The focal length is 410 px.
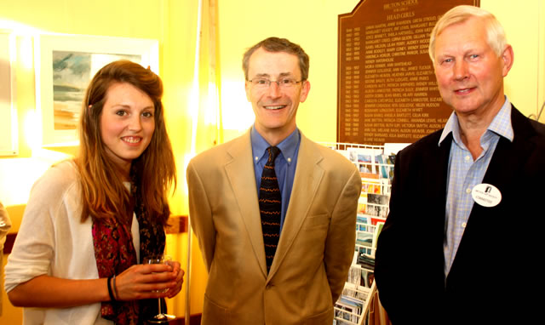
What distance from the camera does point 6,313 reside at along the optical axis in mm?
3191

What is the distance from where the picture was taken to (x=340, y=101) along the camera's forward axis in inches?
121

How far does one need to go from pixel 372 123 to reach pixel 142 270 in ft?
6.33

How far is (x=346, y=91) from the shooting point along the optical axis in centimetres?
304

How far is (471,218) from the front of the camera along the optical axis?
54.9 inches

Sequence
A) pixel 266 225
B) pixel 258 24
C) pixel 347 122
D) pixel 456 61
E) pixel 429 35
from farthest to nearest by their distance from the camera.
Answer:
pixel 258 24
pixel 347 122
pixel 429 35
pixel 266 225
pixel 456 61

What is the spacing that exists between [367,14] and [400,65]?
475 mm

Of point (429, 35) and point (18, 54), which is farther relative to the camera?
point (18, 54)

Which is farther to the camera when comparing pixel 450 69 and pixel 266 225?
pixel 266 225

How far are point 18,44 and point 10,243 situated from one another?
155 cm

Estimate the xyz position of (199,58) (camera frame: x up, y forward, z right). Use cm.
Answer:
(101, 399, -70)

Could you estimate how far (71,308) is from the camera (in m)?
1.45

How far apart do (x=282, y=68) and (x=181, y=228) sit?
2715 mm

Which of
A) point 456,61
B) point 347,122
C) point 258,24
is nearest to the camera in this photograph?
point 456,61

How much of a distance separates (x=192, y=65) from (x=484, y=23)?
312 centimetres

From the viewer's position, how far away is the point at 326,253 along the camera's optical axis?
193cm

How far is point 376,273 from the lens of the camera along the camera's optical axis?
5.53 ft

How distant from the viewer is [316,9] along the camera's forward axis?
10.8ft

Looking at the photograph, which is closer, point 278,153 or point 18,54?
point 278,153

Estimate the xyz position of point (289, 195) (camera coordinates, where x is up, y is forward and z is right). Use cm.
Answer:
(-14, 180, 8)

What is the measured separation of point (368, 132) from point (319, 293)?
142 cm

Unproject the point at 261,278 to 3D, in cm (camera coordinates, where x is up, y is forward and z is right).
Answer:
(-48, 169, -4)

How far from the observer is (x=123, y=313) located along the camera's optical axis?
152cm
